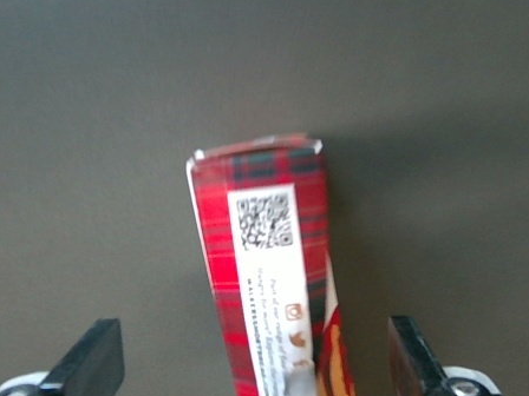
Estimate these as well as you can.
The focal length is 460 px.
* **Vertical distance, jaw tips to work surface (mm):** 81
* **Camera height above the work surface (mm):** 239
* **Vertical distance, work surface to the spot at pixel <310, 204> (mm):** 101
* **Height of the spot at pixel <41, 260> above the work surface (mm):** 0
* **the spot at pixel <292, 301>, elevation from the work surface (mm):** 104
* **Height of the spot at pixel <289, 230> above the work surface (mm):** 105
